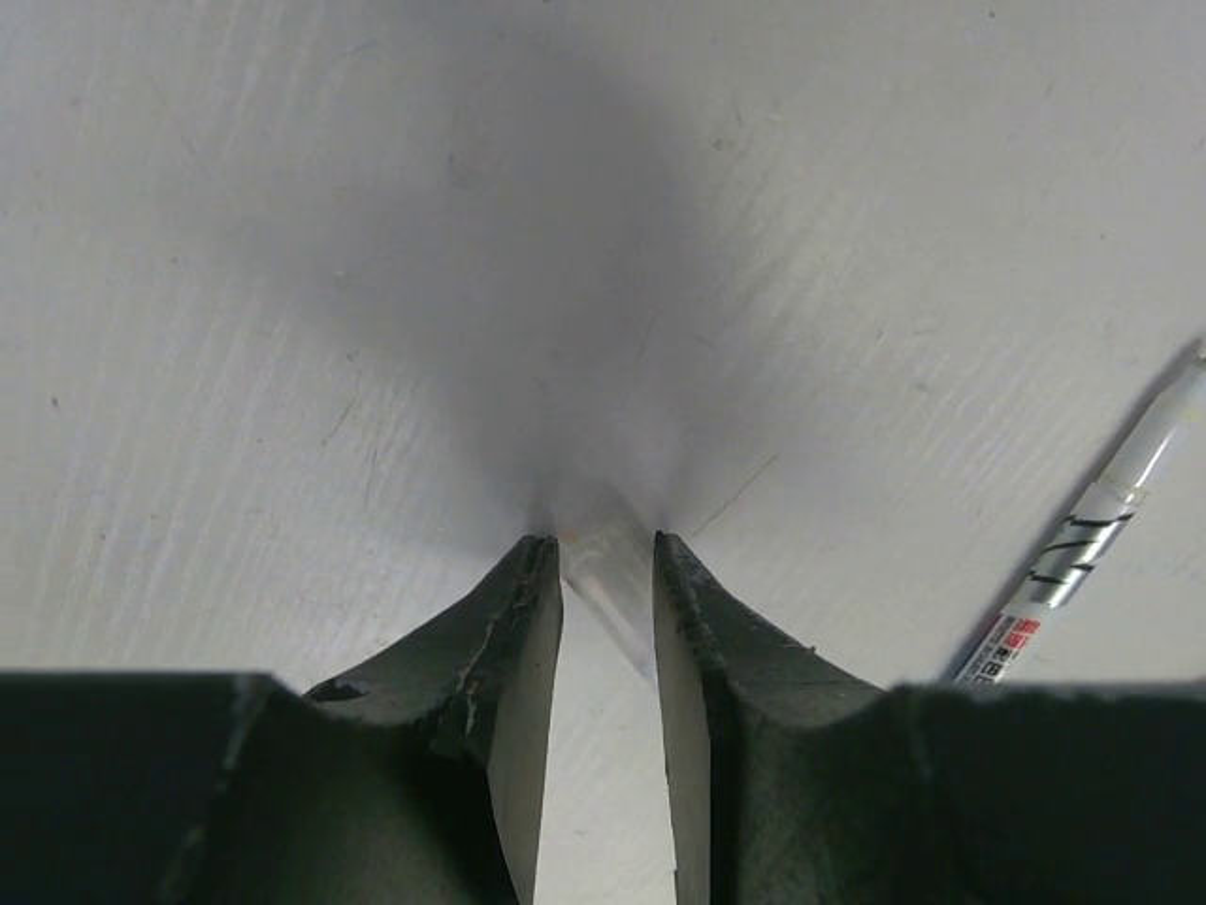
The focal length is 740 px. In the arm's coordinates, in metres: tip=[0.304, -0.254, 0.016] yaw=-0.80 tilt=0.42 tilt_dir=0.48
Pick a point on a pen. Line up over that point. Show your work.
Pen: at (1103, 510)
Spot straight below the gripper: (602, 542)
Gap right in the picture ≈ 0.100 m
Gap up in the picture ≈ 0.009 m
Picture right, in the arm's axes = (cos(yaw), sin(yaw)) = (cos(-0.80), sin(-0.80)) = (0.697, -0.717)
Picture up, in the arm's axes = (-sin(yaw), cos(yaw)) = (0.717, 0.697)
Move = gap right × picture right + gap up × picture up = 0.100 × (0.697, -0.717) + 0.009 × (0.717, 0.697) = (0.076, -0.065) m
Target = tip + move = (0.304, -0.254) + (0.076, -0.065) = (0.380, -0.319) m
Length of the move = √(0.076² + (-0.065)²) = 0.100 m
Lined up already (within 0.02 m)? 0.100 ≥ 0.02, so no
